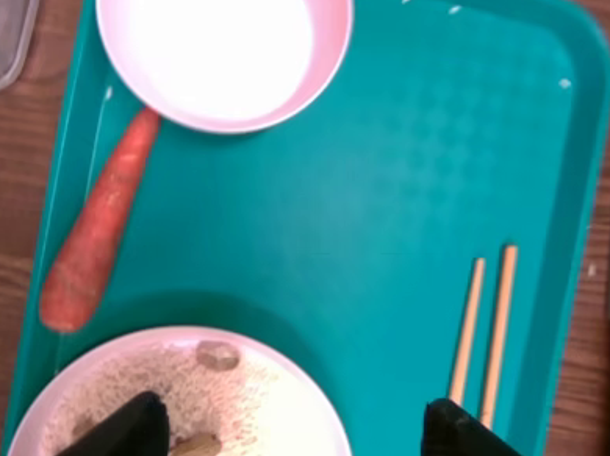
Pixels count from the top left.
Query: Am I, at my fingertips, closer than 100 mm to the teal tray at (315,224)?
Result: no
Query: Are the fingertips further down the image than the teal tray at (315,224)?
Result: yes
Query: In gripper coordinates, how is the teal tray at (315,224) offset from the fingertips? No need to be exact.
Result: right: 1 cm, then down: 5 cm, then forward: 20 cm
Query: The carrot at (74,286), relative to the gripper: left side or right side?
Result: left
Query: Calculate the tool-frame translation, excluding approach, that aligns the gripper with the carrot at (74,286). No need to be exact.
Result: left: 11 cm, then down: 6 cm
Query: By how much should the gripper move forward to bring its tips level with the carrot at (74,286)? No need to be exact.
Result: 15 cm
